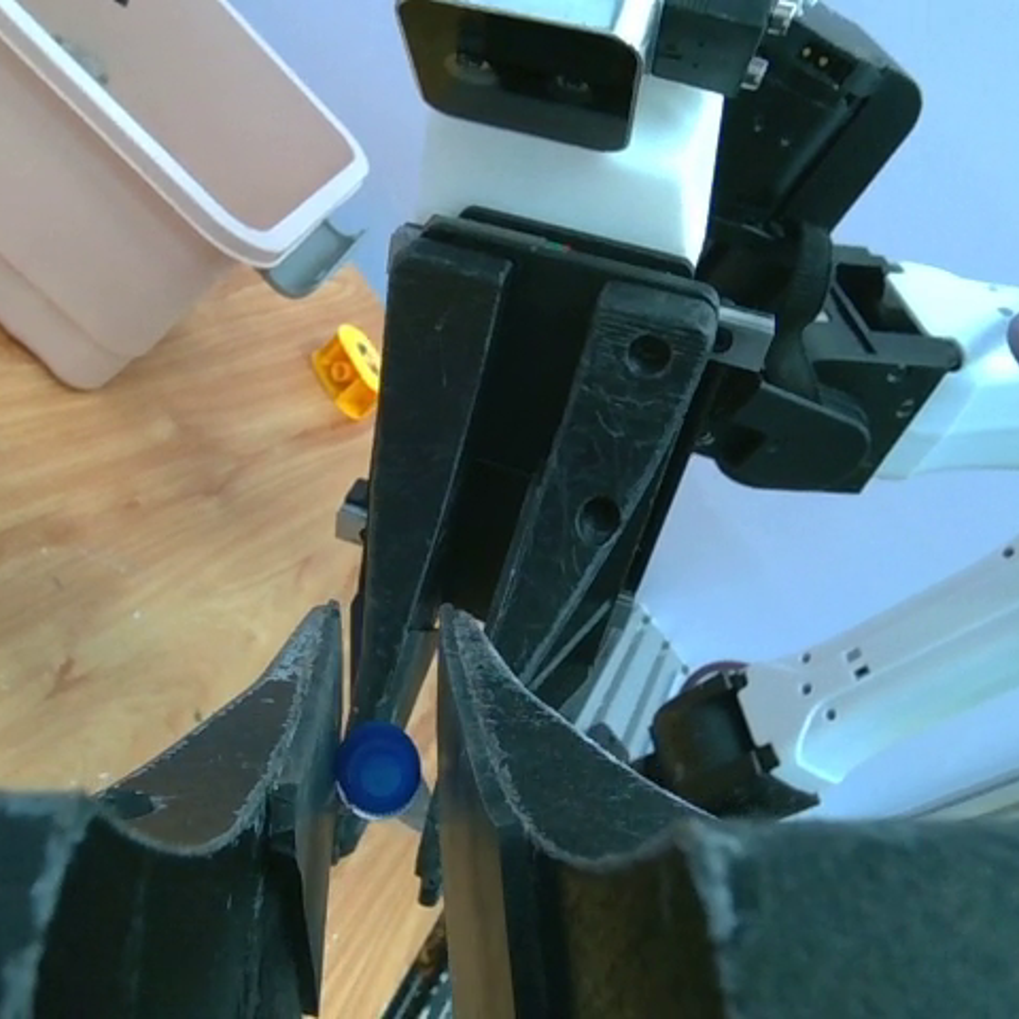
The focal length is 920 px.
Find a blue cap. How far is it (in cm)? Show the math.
Location: (374, 763)
Endpoints: (378, 722), (378, 818)
Apparent span = 818 - 722 = 96 px
Actual span ≈ 1.3 cm
Distance = focal length · actual span / apparent span = 920 · 1.3 / 96 = 12.5 cm
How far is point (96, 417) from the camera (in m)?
0.483
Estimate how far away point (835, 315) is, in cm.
28.8
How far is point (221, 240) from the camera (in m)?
0.390
